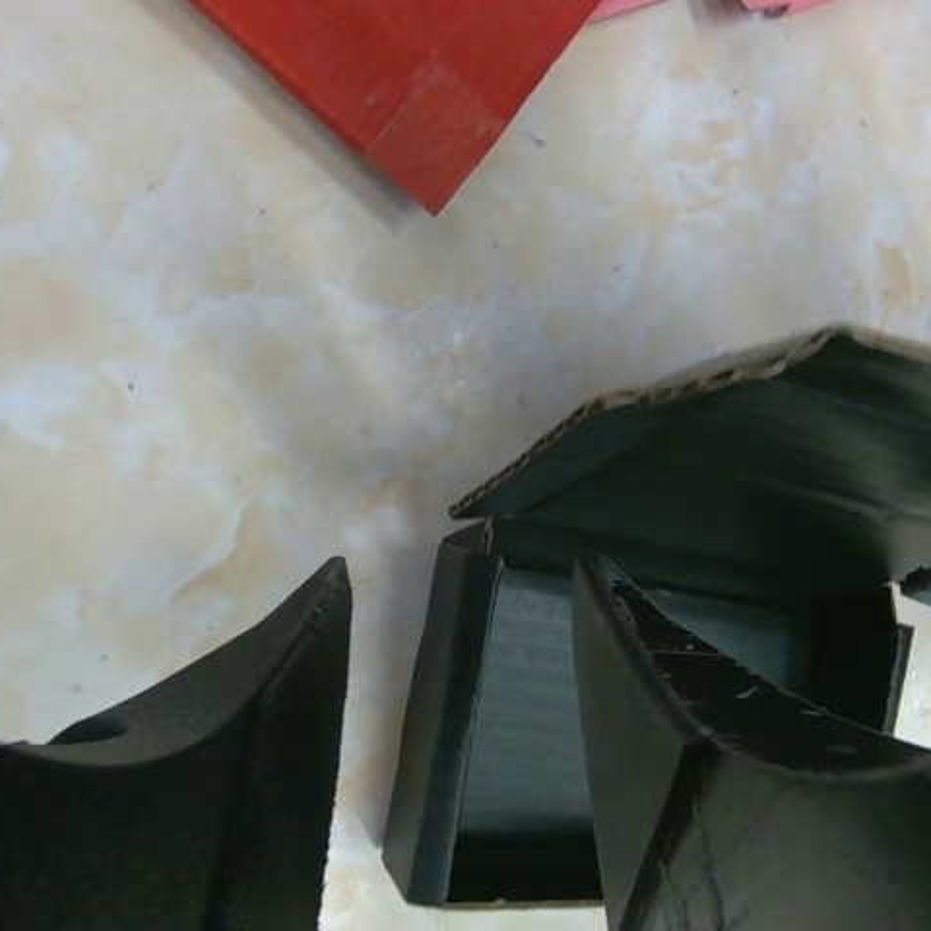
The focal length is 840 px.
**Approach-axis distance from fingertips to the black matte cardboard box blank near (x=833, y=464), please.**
0.9 cm.

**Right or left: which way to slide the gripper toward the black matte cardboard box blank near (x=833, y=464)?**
Right.

